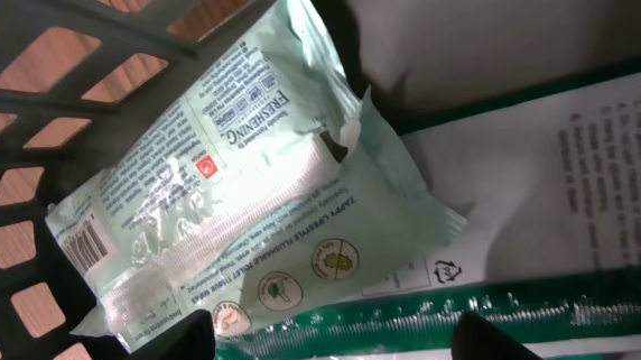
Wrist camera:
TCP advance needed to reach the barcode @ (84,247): 2.7cm
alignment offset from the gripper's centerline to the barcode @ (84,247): 7.8cm to the left / 0.8cm up
